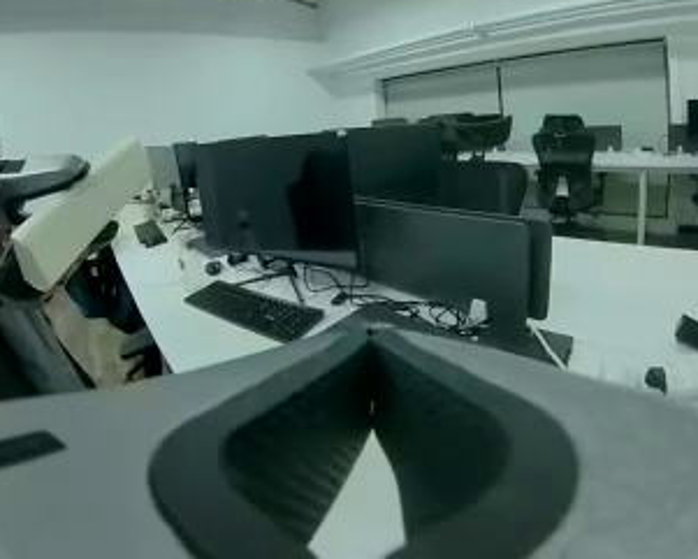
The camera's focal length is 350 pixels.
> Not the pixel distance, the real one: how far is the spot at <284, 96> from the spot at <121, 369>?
around 4.00 m
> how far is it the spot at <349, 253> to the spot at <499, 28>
around 3.06 m
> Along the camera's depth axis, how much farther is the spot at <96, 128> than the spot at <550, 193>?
around 0.48 m
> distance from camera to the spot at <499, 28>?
around 2.51 m
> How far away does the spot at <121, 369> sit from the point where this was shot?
around 1.99 m
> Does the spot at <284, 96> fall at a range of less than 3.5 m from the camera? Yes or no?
no
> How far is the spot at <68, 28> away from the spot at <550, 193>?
around 5.23 m
